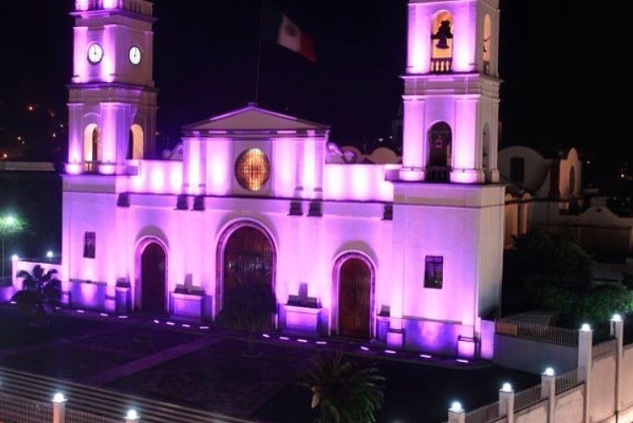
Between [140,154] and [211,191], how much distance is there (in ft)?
15.3

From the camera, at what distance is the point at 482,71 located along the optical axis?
27069 millimetres

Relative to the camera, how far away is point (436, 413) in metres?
21.6

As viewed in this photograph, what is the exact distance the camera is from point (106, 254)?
33.0 metres

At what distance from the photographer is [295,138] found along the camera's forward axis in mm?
29641

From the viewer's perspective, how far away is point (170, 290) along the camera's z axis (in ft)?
105

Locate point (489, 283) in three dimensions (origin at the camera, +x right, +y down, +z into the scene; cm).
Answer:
(542, 226, 2728)

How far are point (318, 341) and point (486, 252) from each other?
20.3 ft

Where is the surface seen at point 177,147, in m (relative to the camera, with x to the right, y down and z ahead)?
(-5.19, -2.39, 32.34)

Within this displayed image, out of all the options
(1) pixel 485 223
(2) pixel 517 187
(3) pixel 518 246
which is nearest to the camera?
(1) pixel 485 223

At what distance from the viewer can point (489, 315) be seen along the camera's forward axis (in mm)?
27047

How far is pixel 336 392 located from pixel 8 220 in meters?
28.9

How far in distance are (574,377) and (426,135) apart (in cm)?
907

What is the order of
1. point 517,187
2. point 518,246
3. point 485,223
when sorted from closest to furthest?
point 485,223 → point 518,246 → point 517,187

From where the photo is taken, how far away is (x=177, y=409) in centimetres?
2162

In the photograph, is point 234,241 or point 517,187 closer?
point 234,241

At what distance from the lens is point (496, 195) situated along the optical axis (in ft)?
90.7

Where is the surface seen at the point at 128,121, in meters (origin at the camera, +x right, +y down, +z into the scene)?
(-7.22, -3.46, 33.15)

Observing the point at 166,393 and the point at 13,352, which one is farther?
the point at 13,352

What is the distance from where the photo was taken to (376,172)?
28684 mm

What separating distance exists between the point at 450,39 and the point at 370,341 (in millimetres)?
9986

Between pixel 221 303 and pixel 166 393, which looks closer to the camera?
pixel 166 393

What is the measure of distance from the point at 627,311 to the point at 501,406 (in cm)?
965
